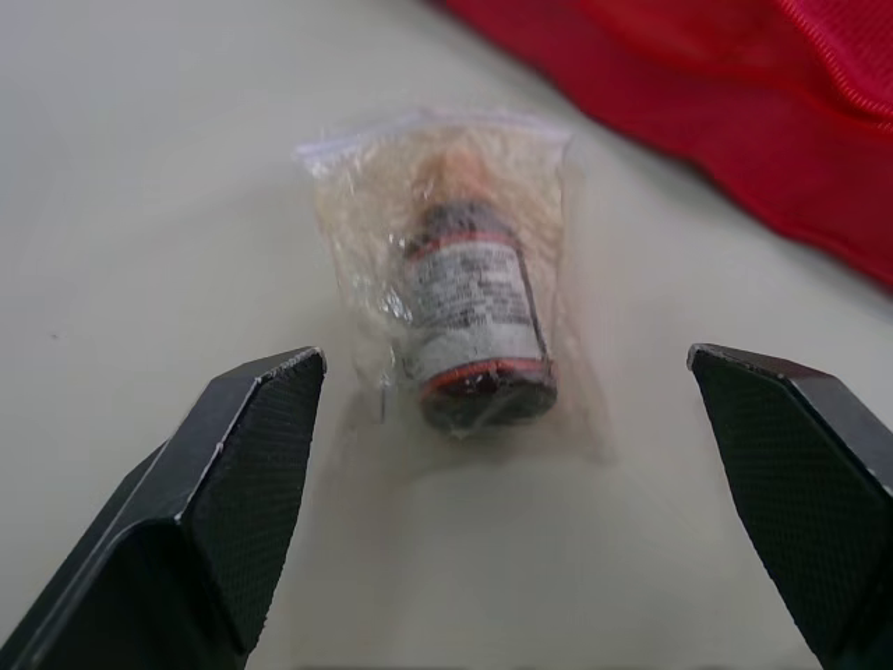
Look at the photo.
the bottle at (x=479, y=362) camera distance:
4.0 inches.
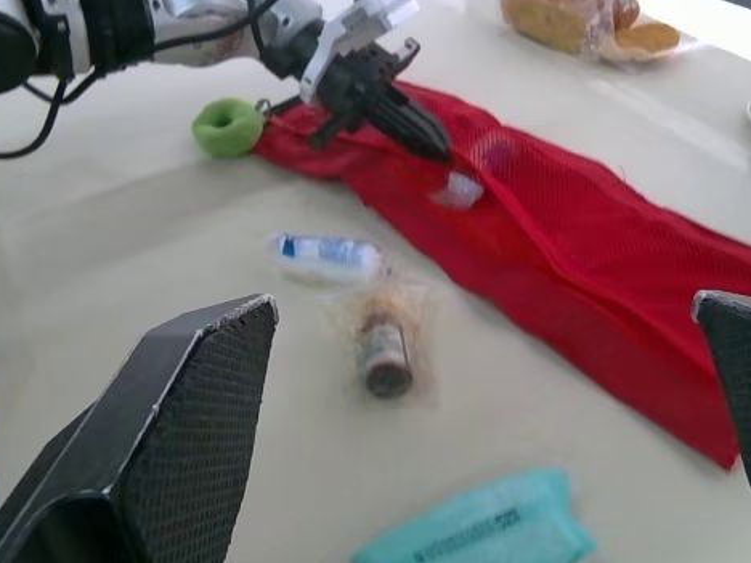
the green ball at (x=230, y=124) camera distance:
21.2 inches.
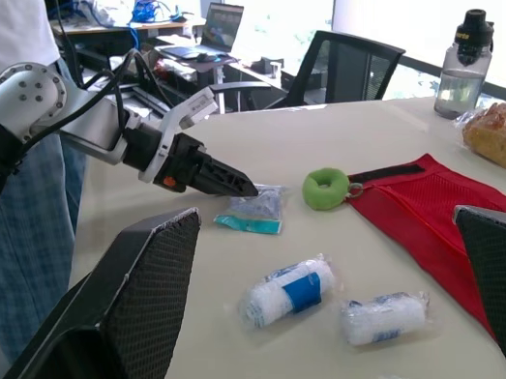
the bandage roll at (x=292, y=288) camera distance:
12.5 inches.
